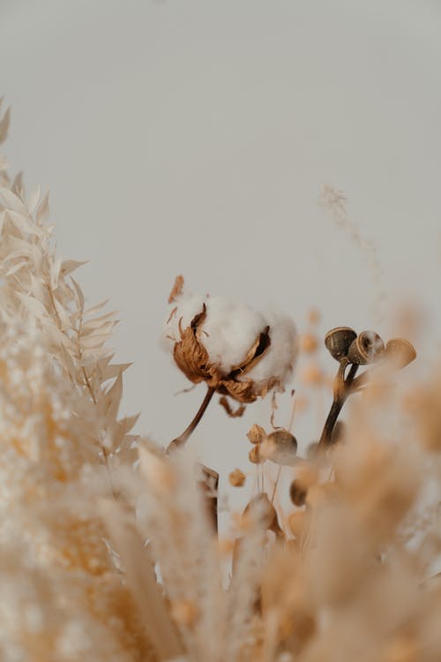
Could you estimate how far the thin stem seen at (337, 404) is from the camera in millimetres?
589
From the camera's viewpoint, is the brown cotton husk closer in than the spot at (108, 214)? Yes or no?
yes
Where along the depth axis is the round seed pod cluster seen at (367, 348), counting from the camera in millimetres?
579
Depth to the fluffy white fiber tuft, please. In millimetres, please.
621
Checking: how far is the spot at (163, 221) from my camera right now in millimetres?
815
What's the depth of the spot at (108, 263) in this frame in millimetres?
821
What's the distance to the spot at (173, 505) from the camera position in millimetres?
486
